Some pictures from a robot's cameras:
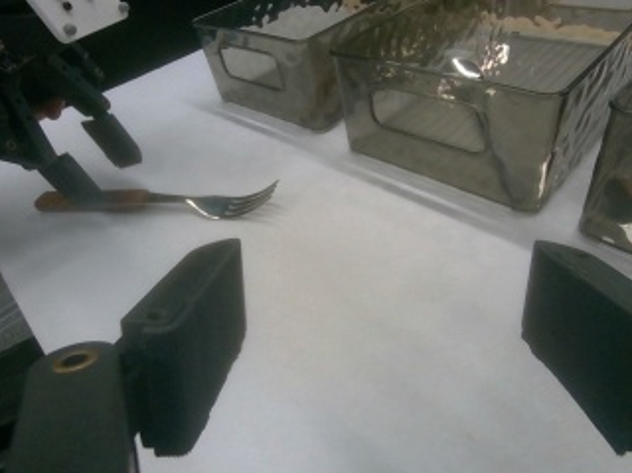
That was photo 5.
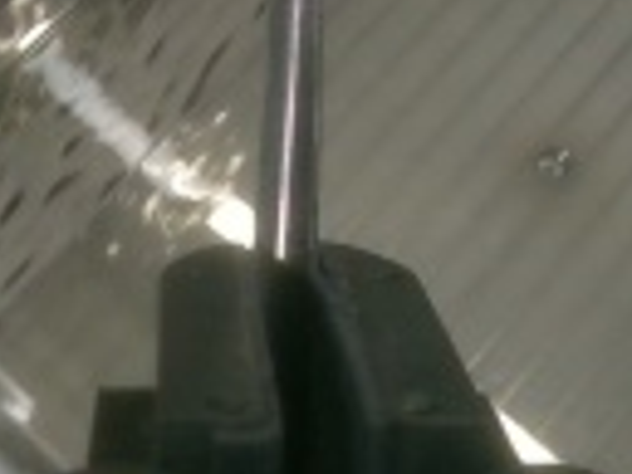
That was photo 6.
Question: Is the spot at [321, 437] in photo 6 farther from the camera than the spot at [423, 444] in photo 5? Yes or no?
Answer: No.

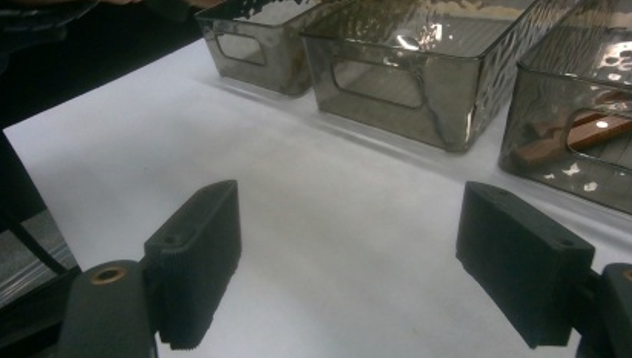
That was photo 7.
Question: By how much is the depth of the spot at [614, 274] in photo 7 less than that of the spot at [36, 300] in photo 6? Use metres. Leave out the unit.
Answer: 0.186

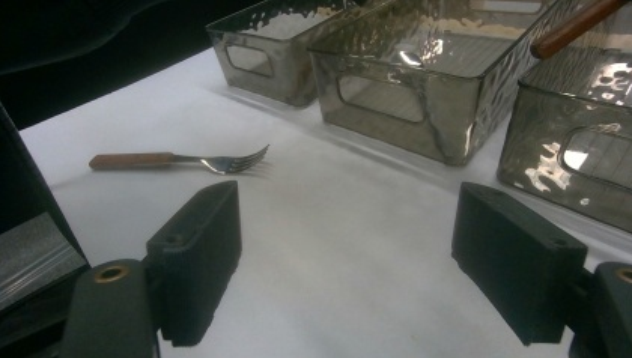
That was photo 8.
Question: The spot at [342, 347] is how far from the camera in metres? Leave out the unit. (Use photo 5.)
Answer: 0.208

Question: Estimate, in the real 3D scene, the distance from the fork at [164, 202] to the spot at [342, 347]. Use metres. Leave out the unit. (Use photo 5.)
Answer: 0.188

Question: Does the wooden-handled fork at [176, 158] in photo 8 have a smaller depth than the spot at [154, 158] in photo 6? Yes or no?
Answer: No.

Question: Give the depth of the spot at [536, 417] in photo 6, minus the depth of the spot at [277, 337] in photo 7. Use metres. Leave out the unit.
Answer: 0.061

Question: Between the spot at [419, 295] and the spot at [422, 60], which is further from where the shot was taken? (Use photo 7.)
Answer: spot at [422, 60]

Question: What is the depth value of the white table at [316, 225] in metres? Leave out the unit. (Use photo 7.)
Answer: 0.229

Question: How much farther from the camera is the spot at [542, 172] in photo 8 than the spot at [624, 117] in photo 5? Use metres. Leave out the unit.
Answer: 0.032

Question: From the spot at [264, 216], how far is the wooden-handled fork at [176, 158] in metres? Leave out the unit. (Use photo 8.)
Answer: 0.129

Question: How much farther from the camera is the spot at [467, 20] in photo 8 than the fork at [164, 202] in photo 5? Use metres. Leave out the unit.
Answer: 0.105

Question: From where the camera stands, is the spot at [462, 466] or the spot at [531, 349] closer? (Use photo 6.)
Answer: spot at [462, 466]

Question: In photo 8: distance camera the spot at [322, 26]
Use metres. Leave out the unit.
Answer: 0.335

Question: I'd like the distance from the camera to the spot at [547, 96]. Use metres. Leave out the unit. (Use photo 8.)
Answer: 0.176

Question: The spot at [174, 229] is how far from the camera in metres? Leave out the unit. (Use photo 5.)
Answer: 0.302

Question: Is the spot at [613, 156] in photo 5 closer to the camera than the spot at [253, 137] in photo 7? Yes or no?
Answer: Yes.

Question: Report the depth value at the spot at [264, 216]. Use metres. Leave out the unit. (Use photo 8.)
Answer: 0.254

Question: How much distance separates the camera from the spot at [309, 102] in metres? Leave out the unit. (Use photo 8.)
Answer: 0.367

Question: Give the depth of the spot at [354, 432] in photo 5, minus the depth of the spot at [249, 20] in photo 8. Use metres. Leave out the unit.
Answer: -0.264

